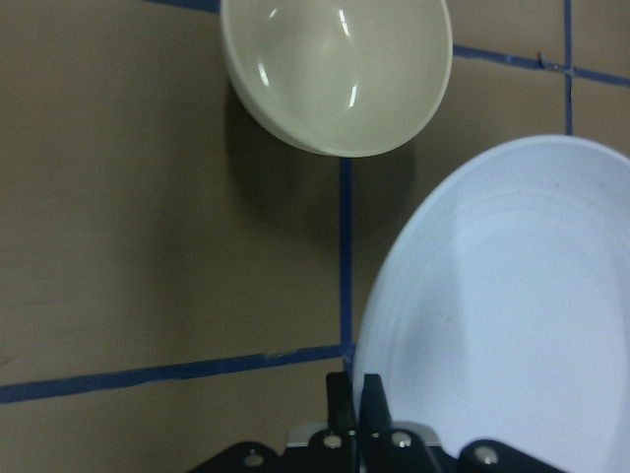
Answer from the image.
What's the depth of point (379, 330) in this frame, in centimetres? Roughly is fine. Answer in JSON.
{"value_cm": 18}

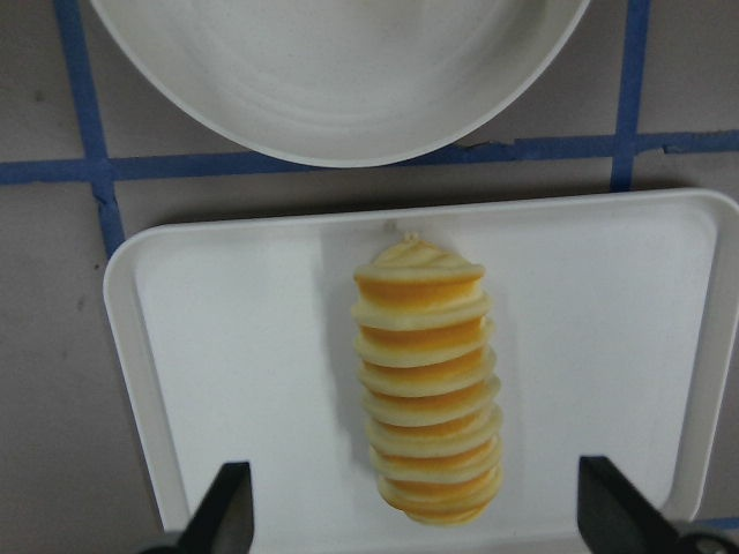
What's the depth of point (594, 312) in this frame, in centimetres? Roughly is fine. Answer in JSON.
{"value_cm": 28}

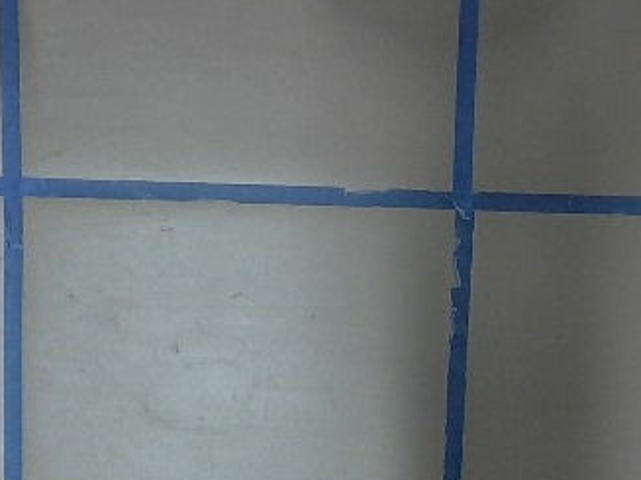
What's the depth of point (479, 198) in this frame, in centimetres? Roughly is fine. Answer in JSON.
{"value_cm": 48}

